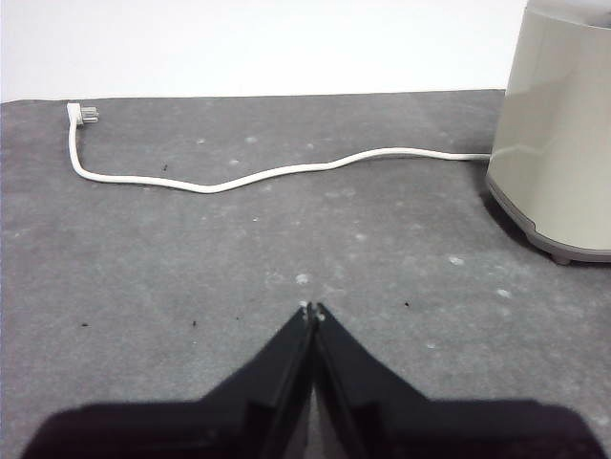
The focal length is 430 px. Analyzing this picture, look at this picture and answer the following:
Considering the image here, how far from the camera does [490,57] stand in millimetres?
748

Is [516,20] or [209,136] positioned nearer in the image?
[209,136]

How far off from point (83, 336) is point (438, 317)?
0.234m

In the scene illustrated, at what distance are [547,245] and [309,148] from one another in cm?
29.8

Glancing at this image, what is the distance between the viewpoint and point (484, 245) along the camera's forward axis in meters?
0.365

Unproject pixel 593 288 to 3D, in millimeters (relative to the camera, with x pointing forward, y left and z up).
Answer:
(319, -205, -43)

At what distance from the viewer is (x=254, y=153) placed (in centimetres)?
52.5

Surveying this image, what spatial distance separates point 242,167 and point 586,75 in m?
0.335

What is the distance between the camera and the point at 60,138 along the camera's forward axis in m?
0.567

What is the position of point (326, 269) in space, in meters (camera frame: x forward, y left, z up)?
(0.338, -0.011, -0.031)

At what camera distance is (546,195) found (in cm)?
32.3

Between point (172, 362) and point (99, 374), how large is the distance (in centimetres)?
4.1

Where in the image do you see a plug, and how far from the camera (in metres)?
(84, 116), 0.605 metres

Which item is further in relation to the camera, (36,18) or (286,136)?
(36,18)

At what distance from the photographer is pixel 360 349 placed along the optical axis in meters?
0.101

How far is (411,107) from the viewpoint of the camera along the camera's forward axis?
677 millimetres

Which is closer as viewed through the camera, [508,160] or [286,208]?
[508,160]

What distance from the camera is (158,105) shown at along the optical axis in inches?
26.84
